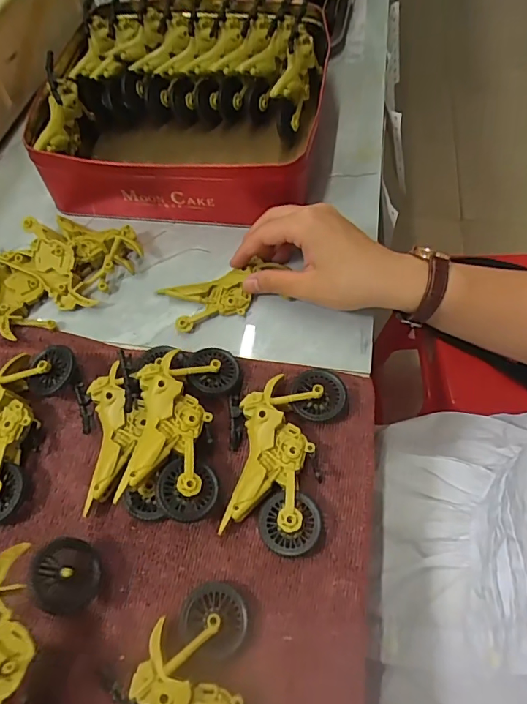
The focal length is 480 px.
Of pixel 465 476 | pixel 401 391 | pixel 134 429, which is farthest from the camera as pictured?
pixel 401 391

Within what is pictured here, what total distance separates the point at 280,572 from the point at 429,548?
0.429 feet

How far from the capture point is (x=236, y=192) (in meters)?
0.385

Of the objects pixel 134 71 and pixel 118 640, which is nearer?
pixel 118 640

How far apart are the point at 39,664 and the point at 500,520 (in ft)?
0.947

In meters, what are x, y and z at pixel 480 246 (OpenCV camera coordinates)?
(0.704, -0.343, 1.558)

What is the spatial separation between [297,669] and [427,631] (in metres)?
0.117

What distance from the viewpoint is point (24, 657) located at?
229 millimetres

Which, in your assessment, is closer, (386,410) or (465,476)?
(465,476)

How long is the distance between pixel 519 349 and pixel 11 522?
368mm

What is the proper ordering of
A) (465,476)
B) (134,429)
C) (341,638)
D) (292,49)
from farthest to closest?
1. (292,49)
2. (465,476)
3. (134,429)
4. (341,638)

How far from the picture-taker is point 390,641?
343mm

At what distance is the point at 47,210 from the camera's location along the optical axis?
43.5 centimetres

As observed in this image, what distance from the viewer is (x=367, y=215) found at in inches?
16.66

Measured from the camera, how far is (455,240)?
154.5 centimetres

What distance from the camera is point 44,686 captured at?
254 millimetres

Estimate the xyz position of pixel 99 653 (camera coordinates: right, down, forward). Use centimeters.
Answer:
(-9.1, 16.6, 26.1)

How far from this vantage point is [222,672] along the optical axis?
0.841 ft

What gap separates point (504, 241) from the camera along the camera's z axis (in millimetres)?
1531

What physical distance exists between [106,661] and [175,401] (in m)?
0.148

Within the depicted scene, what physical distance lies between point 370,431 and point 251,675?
6.23 inches

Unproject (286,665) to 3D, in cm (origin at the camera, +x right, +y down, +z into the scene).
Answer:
(1.3, 17.0, 25.8)
